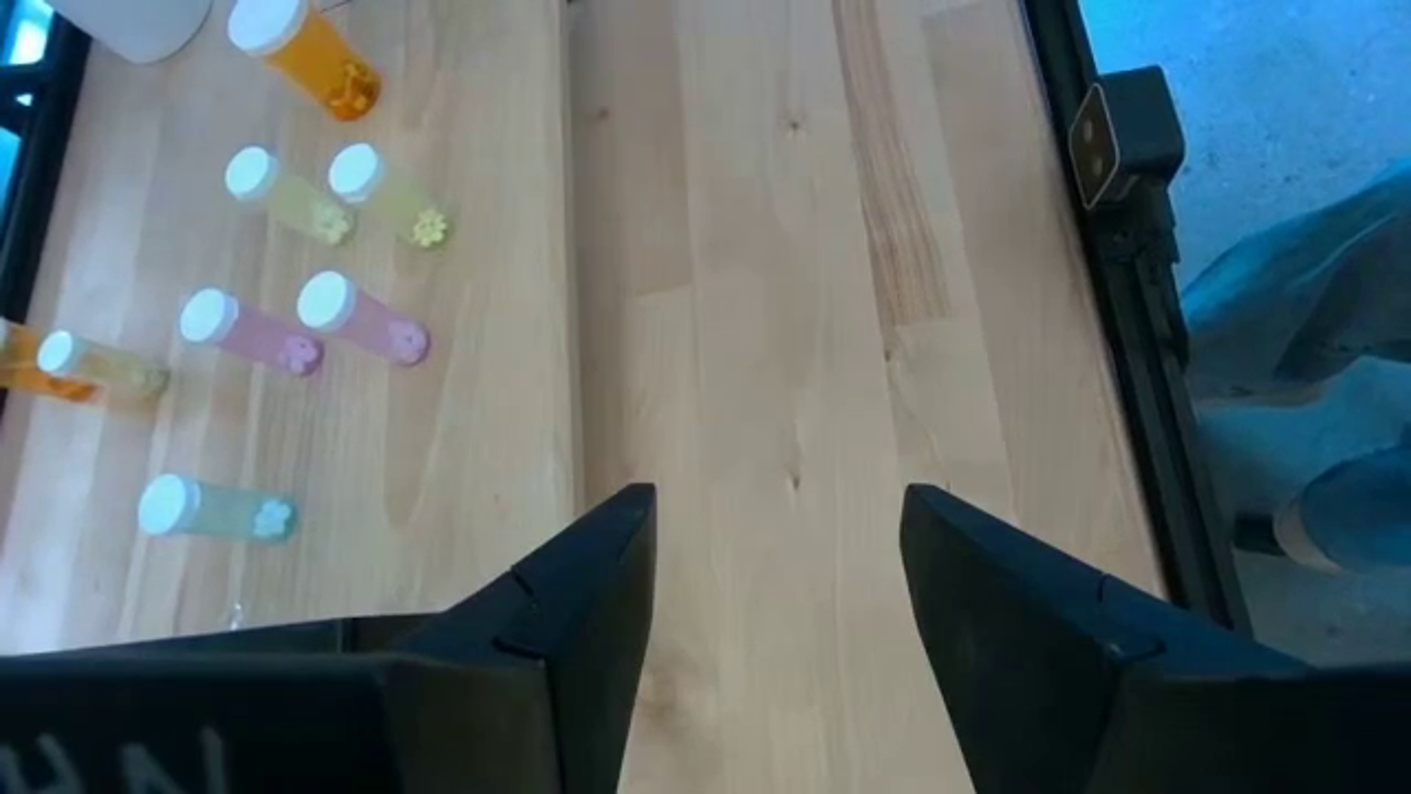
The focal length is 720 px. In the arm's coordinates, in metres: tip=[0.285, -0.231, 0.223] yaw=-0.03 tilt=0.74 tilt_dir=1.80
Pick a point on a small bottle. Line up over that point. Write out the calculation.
Small bottle: pixel (364, 184)
Going straight down, the gripper lands at: (852, 621)
Error right in the image ≈ -0.204 m
Error up in the image ≈ 0.190 m
Image right, in the arm's axes = (cos(yaw), sin(yaw)) = (cos(-0.03), sin(-0.03)) = (1.000, -0.030)
Image up, in the arm's axes = (-sin(yaw), cos(yaw)) = (0.030, 1.000)
Move = error right × image right + error up × image up = -0.204 × (1.000, -0.030) + 0.190 × (0.030, 1.000) = (-0.198, 0.196) m
Target = tip + move = (0.285, -0.231) + (-0.198, 0.196) = (0.087, -0.035) m
Distance to move = √((-0.198)² + 0.196²) = 0.279 m
Already lined up (within 0.02 m)? 0.279 ≥ 0.02, so no
